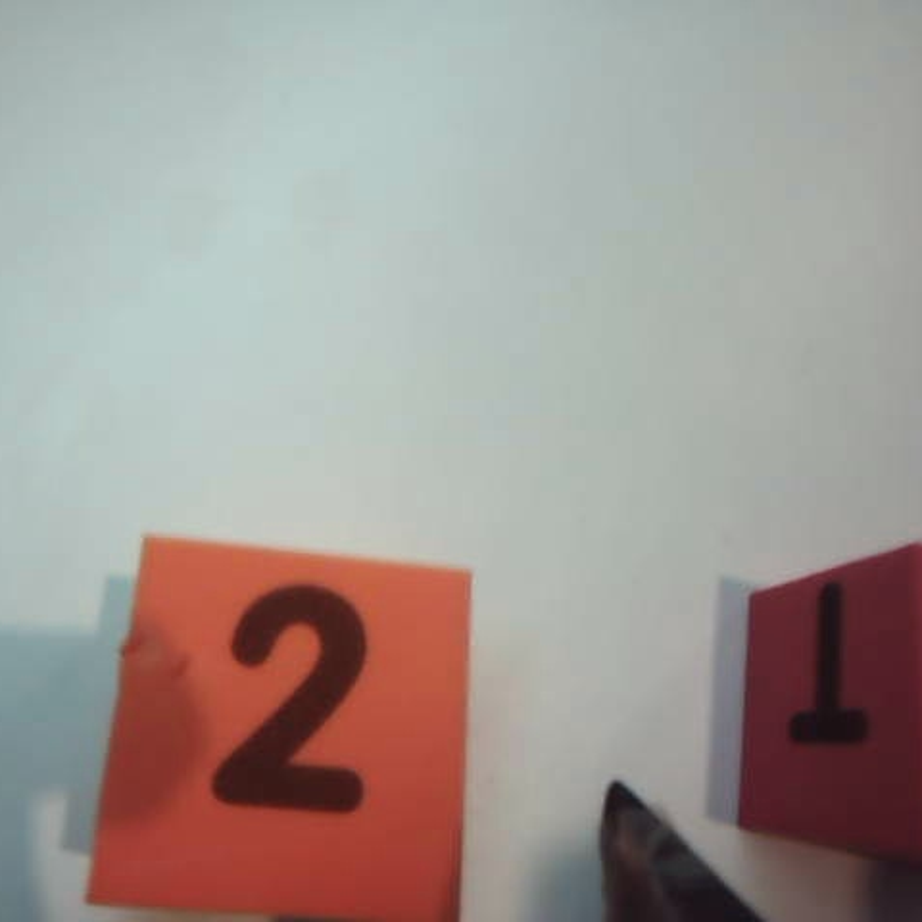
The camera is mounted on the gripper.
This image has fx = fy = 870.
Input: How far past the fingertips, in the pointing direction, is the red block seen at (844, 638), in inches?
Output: 2.4in more.
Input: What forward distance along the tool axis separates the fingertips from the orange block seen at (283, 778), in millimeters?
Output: 19mm more.
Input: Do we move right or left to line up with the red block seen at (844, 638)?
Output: Right.
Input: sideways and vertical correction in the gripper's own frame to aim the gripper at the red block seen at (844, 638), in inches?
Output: The gripper should go 4.0in to the right and 1.0in down.
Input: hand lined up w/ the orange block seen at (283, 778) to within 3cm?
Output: Yep
